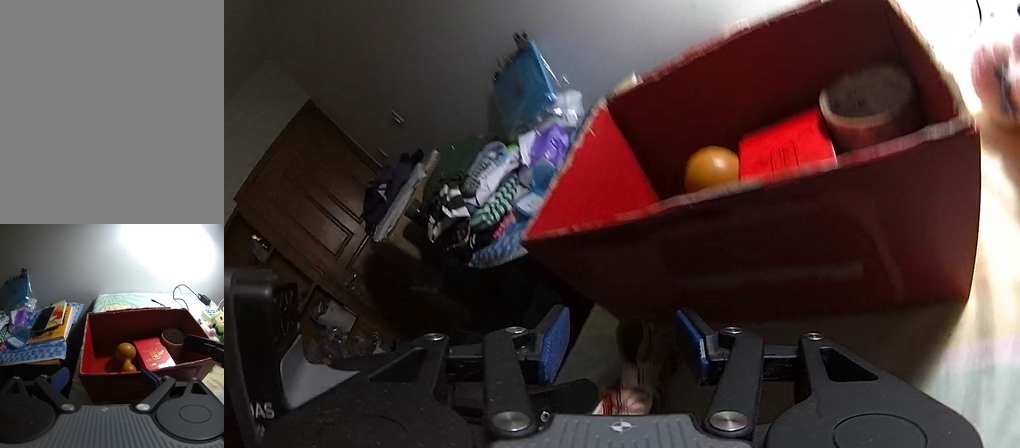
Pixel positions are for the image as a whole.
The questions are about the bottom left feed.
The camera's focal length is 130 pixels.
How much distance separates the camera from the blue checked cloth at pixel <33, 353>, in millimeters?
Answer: Somewhere near 430 mm.
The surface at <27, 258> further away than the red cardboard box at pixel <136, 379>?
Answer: Yes.
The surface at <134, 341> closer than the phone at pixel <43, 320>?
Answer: Yes.
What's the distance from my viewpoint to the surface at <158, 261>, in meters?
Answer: Estimated at 0.602 m.
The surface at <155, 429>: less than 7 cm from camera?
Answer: Yes.
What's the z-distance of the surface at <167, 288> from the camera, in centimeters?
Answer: I'd say 70.7 cm.
